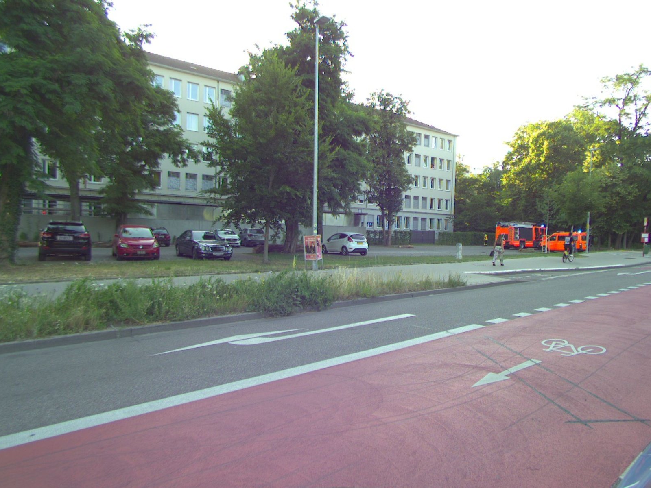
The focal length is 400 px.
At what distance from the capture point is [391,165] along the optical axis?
40.8m

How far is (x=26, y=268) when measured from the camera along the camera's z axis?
13164 mm

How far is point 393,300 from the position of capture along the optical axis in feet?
31.9

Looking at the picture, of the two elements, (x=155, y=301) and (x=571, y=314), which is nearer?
(x=155, y=301)

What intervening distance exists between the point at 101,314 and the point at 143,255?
12530 millimetres

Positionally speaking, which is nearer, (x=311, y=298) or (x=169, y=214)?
(x=311, y=298)

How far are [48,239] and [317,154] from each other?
443 inches

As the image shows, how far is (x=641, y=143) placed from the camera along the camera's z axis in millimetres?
46700

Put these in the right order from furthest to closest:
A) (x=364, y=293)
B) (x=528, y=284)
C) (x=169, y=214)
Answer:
(x=169, y=214), (x=528, y=284), (x=364, y=293)

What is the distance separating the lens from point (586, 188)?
28.9 m

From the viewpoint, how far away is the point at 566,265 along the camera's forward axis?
2073cm

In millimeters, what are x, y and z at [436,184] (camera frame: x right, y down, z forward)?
(18129, -9403, 64924)

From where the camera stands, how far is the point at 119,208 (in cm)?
3053

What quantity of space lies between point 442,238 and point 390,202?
13430 millimetres

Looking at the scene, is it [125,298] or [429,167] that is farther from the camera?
[429,167]

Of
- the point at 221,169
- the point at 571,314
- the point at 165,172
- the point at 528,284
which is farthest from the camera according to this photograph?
the point at 165,172

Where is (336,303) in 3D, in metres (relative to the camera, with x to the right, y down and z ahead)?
(0.26, 1.28, 9.04)

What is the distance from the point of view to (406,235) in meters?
49.3

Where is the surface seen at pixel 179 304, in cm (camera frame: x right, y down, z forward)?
(-259, 104, 731)

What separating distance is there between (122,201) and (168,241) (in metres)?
5.00

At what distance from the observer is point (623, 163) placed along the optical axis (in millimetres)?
43311

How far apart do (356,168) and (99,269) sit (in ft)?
44.2

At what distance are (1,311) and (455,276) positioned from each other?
12.3m
